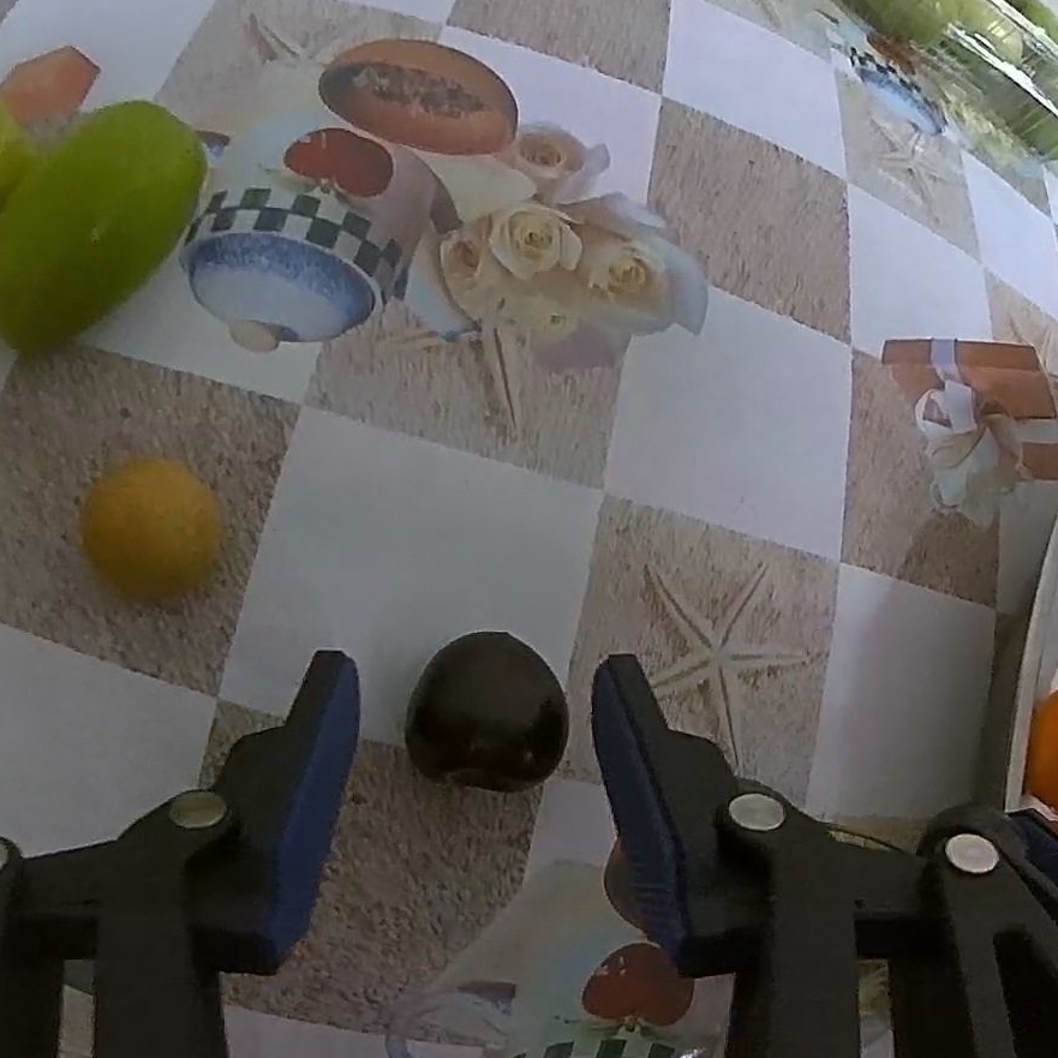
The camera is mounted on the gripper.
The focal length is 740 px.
Which half of the photo, left or right, would you crop off to get rid of the small yellow fruit at (150,529)?

left

If the image is turned a quarter turn clockwise, does the dark round fruit at (486,729) end up higher or lower than the small yellow fruit at (150,529)?

lower

Reading the picture downward from its upper edge, which comes last, the dark round fruit at (486,729) or the small yellow fruit at (150,529)?

the dark round fruit

